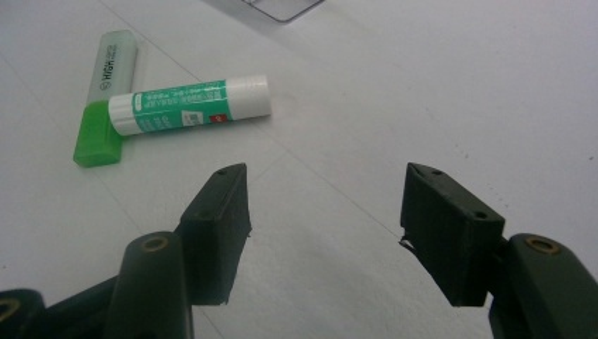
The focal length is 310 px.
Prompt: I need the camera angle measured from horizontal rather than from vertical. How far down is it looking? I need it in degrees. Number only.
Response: 59

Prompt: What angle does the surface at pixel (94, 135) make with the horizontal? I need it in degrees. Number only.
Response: 5

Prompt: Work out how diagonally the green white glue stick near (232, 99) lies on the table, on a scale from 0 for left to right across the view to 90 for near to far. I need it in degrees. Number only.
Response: 10

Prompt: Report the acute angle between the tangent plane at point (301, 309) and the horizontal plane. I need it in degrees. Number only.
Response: 0

